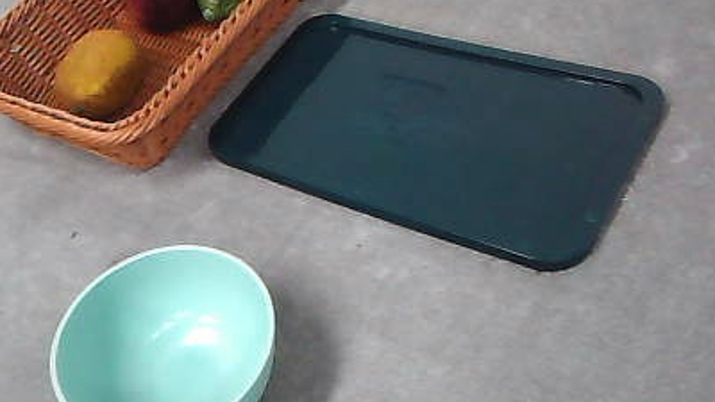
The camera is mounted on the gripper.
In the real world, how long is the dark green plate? roughly 0.268 metres
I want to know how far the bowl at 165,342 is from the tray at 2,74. roughly 0.287 metres
